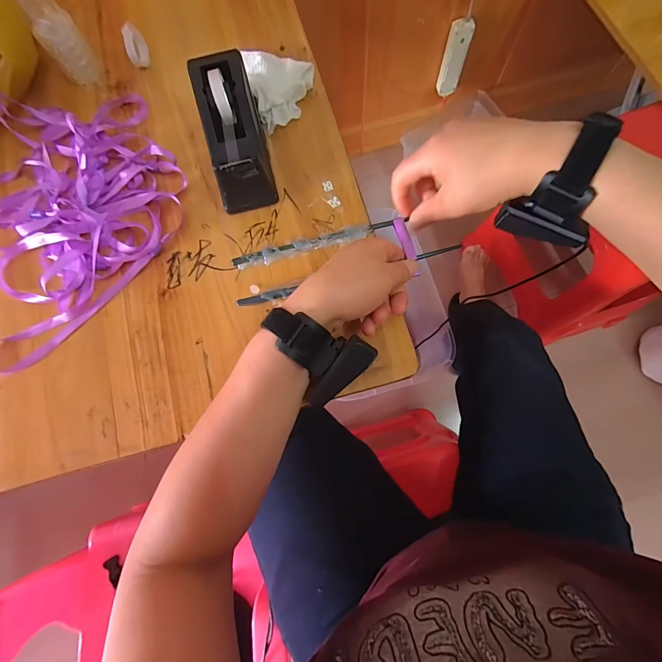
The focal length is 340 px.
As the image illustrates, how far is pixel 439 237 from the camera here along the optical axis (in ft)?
3.778

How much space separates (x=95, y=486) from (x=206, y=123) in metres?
1.368

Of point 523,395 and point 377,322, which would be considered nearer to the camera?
point 377,322

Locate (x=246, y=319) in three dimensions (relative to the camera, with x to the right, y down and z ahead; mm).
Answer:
(-87, -11, 353)

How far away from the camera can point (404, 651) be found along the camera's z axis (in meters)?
0.224

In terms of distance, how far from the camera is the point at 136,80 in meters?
0.445

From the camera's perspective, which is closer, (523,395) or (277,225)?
(277,225)

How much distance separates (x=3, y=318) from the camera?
1.209 ft

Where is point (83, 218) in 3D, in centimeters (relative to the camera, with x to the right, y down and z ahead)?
(-26.7, -12.1, 37.3)

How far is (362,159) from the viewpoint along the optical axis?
3.989ft

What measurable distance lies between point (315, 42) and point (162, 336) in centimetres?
88.4

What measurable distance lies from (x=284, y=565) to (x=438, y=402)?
28.30 inches

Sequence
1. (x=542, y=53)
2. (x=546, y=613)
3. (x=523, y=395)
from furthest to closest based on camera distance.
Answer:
(x=542, y=53)
(x=523, y=395)
(x=546, y=613)

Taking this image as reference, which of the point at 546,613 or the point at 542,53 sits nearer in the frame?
the point at 546,613

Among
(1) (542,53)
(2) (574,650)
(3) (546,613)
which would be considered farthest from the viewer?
(1) (542,53)

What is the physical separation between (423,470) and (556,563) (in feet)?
0.967

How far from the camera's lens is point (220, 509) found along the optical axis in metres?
0.264

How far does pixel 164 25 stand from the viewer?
46.6cm

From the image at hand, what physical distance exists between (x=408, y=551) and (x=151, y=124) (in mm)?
589

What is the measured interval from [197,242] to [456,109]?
3.654 feet

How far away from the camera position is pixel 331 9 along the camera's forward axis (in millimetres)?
802

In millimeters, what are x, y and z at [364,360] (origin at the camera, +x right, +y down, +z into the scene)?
(29, 26, 299)

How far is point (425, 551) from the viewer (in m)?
0.370
